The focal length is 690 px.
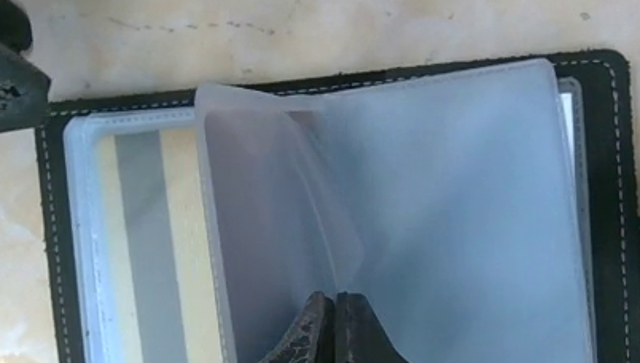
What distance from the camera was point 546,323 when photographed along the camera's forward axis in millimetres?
160

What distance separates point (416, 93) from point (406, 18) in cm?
2.2

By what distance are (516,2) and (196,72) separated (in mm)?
87

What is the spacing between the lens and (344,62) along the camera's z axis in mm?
181

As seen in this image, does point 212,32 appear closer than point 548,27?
No

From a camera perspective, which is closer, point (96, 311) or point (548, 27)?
point (548, 27)

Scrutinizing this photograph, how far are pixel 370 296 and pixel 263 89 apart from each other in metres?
0.062

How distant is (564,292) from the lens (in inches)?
6.25

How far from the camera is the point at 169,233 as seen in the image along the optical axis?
196 mm

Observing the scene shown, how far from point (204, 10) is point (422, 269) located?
91mm

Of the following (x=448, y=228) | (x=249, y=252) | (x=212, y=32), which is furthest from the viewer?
(x=212, y=32)

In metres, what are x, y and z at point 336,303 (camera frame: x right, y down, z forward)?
(0.003, 0.024, 0.136)

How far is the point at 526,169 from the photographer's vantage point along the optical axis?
161 millimetres

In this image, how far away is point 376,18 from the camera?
0.587 ft

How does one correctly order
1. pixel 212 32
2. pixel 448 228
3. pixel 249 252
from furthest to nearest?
pixel 212 32, pixel 448 228, pixel 249 252

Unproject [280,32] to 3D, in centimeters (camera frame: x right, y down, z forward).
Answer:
(-1.0, -3.9, 18.6)

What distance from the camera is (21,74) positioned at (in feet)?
0.487

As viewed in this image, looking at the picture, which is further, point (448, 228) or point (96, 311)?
point (96, 311)

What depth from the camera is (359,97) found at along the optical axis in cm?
17.2

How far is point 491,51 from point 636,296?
0.070 metres

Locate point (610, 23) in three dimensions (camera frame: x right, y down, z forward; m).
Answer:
(0.070, -0.038, 0.164)

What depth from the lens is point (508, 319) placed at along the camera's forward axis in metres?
0.162
